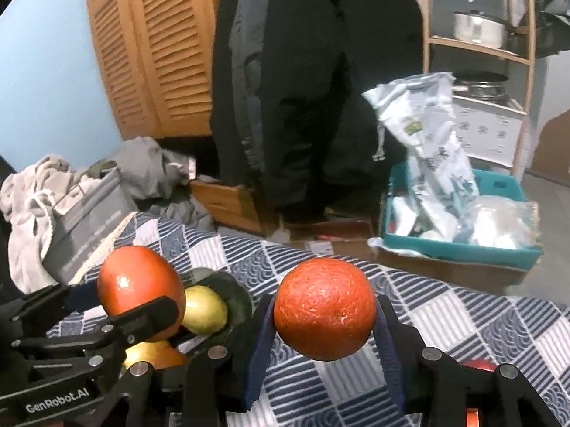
Prompt: What would you say the width of the red fruit near (324, 302) is (centimetres)?
Response: approx. 4.1 cm

Prompt: Say the depth of the red fruit near (324, 302). In centimetres, please.
Response: approx. 9.8 cm

